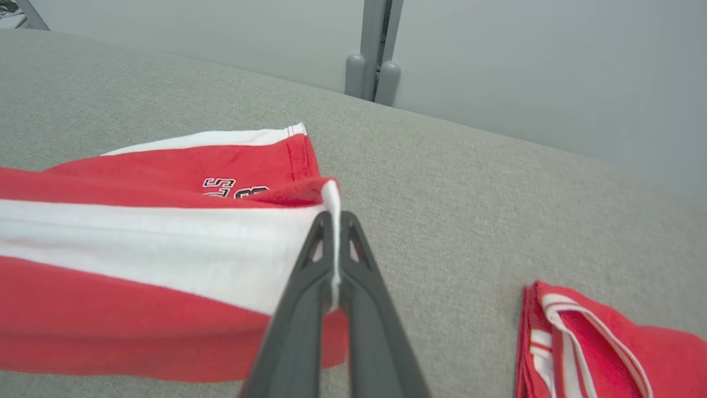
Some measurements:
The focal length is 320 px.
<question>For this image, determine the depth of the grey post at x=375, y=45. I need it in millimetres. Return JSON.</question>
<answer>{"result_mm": 592}</answer>
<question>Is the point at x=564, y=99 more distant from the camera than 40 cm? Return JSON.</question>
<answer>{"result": true}</answer>
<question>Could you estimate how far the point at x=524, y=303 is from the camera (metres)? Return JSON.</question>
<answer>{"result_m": 0.239}</answer>
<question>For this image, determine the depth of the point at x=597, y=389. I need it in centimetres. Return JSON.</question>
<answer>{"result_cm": 19.2}</answer>
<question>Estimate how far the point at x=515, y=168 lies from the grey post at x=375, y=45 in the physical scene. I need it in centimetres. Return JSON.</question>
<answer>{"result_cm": 38.8}</answer>
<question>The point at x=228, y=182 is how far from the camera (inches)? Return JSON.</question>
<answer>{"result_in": 10.9}</answer>
